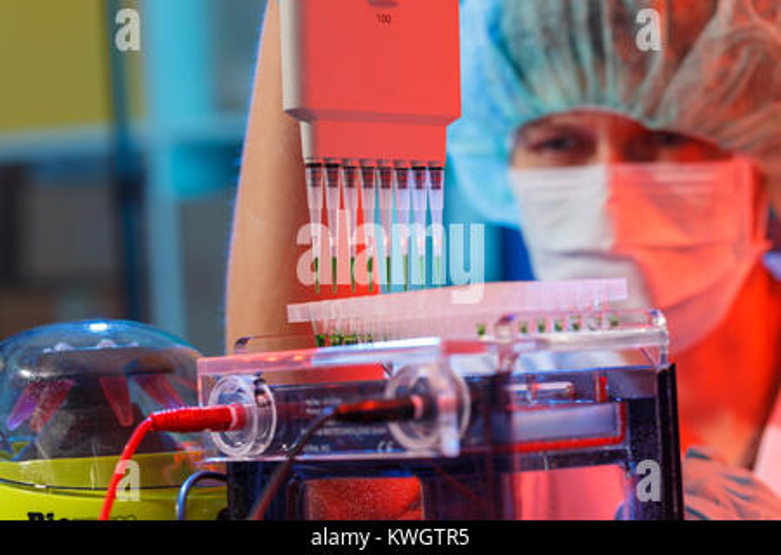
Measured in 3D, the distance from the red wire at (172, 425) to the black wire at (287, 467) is 6.7 cm.
